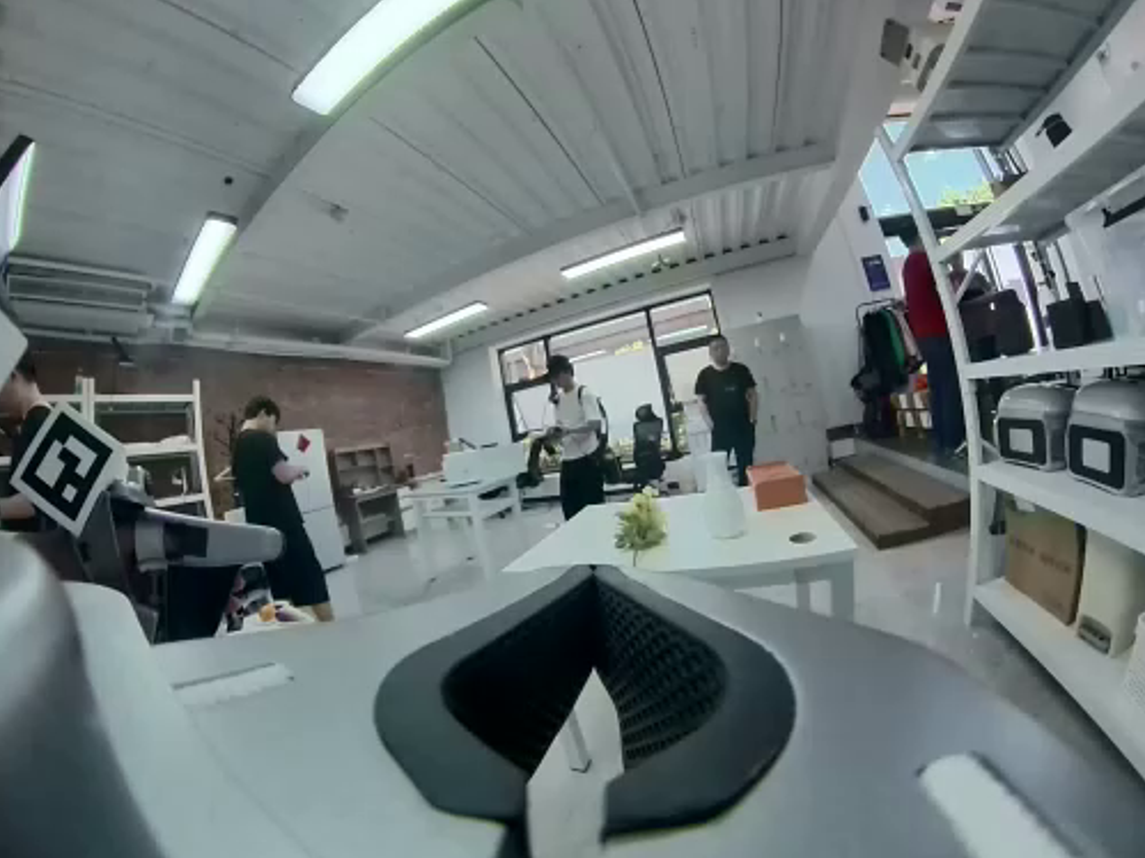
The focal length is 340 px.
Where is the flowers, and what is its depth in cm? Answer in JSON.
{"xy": [643, 528], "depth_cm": 81.9}
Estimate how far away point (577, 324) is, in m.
4.874
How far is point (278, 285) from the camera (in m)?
2.509
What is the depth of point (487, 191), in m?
2.270
